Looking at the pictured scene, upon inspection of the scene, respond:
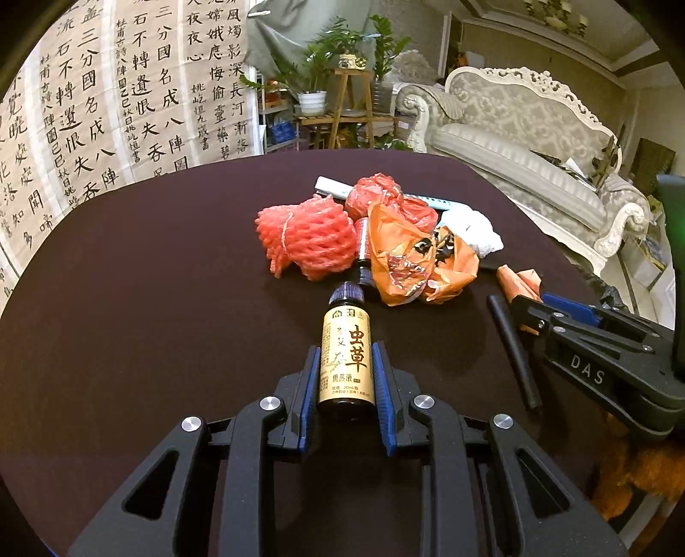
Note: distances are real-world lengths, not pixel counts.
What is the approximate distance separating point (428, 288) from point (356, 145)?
60.06 inches

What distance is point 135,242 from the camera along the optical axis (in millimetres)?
206

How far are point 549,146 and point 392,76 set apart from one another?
1973 millimetres

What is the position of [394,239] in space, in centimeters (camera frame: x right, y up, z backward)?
(2.8, 2.8, -14.7)

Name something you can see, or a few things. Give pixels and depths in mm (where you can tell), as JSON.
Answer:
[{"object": "red foam net", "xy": [308, 244]}, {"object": "dark table", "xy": [150, 300], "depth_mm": 159}, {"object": "small brown bottle", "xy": [346, 356], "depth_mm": 107}]

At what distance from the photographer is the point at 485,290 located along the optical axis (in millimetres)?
185

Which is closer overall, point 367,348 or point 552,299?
point 367,348

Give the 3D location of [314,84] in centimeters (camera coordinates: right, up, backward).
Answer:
(-16.9, 107.6, -107.2)

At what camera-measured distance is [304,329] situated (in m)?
0.154

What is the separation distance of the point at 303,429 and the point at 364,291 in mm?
107

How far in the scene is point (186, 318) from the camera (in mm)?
152

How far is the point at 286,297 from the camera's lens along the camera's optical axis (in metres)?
0.170

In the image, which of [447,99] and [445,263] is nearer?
[445,263]

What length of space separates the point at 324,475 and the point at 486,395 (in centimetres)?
9.9

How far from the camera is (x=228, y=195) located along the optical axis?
0.874 ft

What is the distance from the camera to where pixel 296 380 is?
0.094 meters

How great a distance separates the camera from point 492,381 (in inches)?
5.25

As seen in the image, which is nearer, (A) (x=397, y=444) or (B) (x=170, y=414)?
(A) (x=397, y=444)
